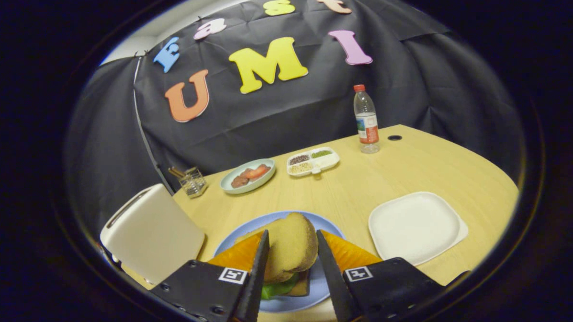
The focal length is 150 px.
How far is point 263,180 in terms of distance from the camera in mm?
451

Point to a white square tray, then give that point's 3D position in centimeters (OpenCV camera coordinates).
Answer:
[416,226], at (18.5, 10.7, 14.0)

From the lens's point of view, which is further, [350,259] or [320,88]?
[320,88]

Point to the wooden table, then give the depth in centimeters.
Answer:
[359, 189], 28.8 centimeters

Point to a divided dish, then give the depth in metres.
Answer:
(313, 161), 0.481 metres

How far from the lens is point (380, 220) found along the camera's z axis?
0.185m

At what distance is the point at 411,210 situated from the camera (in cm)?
17.1

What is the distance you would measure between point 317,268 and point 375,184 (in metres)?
0.226

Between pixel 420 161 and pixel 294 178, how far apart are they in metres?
0.362

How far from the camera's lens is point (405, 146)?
15.25 inches

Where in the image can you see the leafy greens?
(277, 290)

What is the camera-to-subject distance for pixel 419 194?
7.24 inches

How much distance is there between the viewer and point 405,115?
2.129ft

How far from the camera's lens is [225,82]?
677 mm

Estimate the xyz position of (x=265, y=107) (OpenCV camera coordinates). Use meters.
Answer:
(-0.108, -0.305, 0.727)

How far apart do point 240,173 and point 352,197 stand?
434mm

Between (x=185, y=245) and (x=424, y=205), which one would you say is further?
(x=185, y=245)

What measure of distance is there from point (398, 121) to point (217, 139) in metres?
1.030

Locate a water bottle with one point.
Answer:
[366,118]

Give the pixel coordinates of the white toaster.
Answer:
[150, 235]

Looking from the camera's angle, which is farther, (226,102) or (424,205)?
(226,102)

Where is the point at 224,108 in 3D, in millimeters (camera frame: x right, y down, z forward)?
(-334, -320, 728)

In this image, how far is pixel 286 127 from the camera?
75.9 cm
